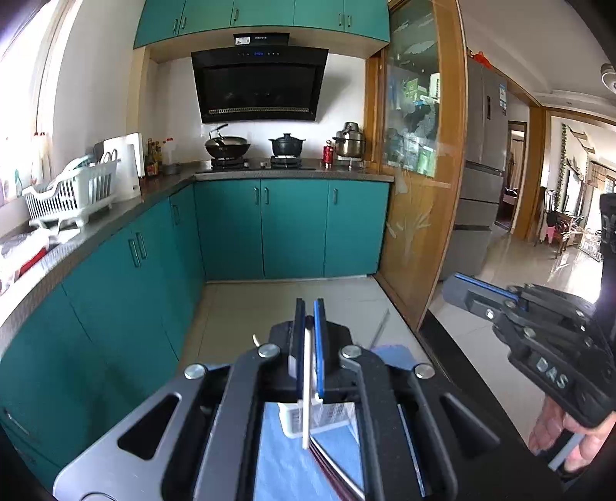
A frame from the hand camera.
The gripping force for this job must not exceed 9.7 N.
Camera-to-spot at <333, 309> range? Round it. 5 ft.
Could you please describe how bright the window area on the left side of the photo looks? The window area is very bright and looks washed out.
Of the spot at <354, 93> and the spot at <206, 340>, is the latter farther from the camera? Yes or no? No.
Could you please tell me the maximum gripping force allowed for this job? The maximum gripping force allowed is 9.7 N.
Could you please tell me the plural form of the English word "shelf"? Shelves
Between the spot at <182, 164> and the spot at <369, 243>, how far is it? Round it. 5 ft.
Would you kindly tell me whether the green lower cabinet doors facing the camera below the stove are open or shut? Shut
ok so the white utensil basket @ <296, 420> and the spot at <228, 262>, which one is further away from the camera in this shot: The spot at <228, 262>.
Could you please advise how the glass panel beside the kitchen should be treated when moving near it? Gently, avoiding any knocks
